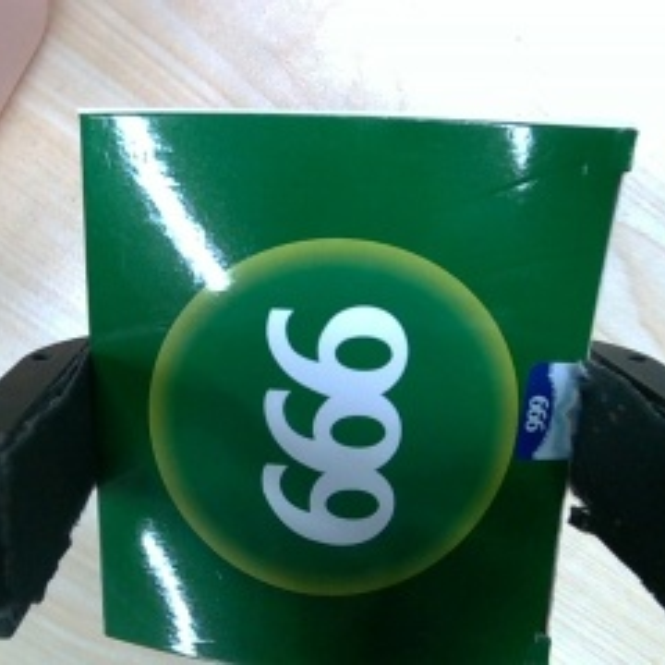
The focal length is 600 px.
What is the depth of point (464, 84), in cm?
16.5
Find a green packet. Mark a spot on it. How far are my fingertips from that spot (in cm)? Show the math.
Where the fingertips would meet: pixel (321, 367), depth ≈ 11.2 cm
Green packet: pixel (344, 261), depth ≈ 8.1 cm
Ahead = object depth − fingertip depth = 8.1 − 11.2 = -3.1 cm
Right of the fingertips ≈ 0.1 cm
Down from the fingertips ≈ -1.6 cm
Total distance = √(ahead² + right² + down²) = √((-3.1)² + 0.1² + (-1.6)²) = 3.5 cm
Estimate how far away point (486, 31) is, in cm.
16.1
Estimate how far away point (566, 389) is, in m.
0.084
